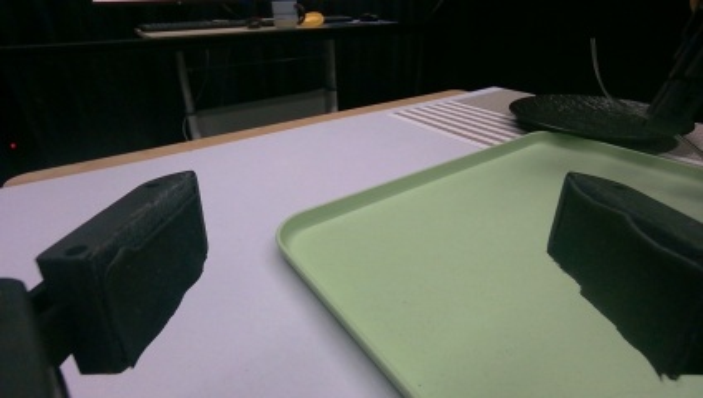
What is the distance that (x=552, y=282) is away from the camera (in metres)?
0.224

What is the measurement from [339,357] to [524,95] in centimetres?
66.3

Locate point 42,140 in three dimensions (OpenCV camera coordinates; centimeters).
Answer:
(-129.4, -24.5, 149.7)

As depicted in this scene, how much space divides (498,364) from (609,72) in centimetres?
89.5

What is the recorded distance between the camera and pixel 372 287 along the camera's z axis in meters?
0.226

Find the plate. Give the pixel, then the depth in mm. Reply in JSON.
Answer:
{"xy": [597, 116], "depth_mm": 499}

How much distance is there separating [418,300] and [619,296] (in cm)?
14.7

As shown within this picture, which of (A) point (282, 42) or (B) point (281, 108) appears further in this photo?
(B) point (281, 108)

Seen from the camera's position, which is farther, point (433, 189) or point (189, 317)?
point (433, 189)

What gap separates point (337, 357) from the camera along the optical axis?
0.605 ft

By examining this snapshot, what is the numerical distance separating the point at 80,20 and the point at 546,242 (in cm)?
188.3

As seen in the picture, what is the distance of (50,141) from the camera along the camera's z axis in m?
1.510

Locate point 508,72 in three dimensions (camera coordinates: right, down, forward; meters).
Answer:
(0.492, -0.392, 1.110)

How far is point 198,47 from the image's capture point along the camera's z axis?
1.130 metres

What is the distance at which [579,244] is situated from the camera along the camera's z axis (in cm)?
8.4

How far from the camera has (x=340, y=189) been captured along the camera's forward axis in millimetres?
350

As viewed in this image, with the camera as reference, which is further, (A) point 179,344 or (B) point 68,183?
(B) point 68,183

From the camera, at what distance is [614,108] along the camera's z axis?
51.1cm
